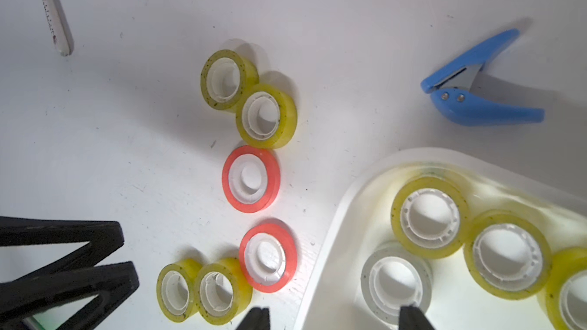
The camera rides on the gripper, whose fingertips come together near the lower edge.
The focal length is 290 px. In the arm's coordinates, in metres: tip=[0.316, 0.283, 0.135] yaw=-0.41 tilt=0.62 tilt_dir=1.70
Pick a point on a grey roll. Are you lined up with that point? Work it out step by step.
Grey roll: pixel (395, 284)
Spot straight below the gripper: (388, 242)
Offset right in the picture ≈ 0.003 m
Offset up in the picture ≈ -0.029 m
Picture right, in the arm's axes = (cos(yaw), sin(yaw)) = (cos(-0.41), sin(-0.41)) = (0.917, -0.399)
Picture up, in the arm's axes = (-sin(yaw), cos(yaw)) = (0.399, 0.917)
Move = offset right × picture right + offset up × picture up = 0.003 × (0.917, -0.399) + (-0.029) × (0.399, 0.917) = (-0.009, -0.028) m
New position = tip + move = (0.316, 0.283) + (-0.009, -0.028) = (0.307, 0.255) m
Distance to move = √((-0.009)² + (-0.028)²) = 0.029 m
Lined up (within 0.02 m)? 0.029 ≥ 0.02, so no
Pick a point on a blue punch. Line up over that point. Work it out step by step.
Blue punch: pixel (481, 109)
Spot straight below the gripper: (388, 242)
Offset right in the picture ≈ 0.058 m
Offset up in the picture ≈ 0.081 m
Picture right, in the arm's axes = (cos(yaw), sin(yaw)) = (cos(-0.41), sin(-0.41)) = (0.917, -0.399)
Picture up, in the arm's axes = (-sin(yaw), cos(yaw)) = (0.399, 0.917)
Move = offset right × picture right + offset up × picture up = 0.058 × (0.917, -0.399) + 0.081 × (0.399, 0.917) = (0.086, 0.051) m
New position = tip + move = (0.316, 0.283) + (0.086, 0.051) = (0.402, 0.334) m
Distance to move = √(0.086² + 0.051²) = 0.100 m
Lined up already (within 0.02 m)? 0.100 ≥ 0.02, so no
